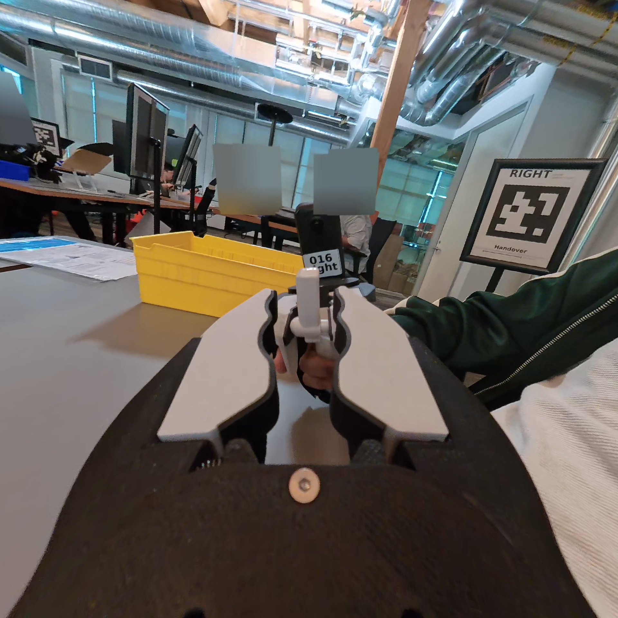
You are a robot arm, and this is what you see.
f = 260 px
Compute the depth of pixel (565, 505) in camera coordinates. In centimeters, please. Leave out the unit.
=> 17.6
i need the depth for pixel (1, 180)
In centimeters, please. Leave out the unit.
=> 160.3
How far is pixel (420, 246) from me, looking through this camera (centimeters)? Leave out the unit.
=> 441.8
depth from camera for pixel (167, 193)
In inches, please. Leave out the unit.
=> 147.5
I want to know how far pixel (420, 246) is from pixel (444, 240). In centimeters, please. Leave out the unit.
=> 83.0
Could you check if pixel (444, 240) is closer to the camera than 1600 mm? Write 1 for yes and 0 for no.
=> 0
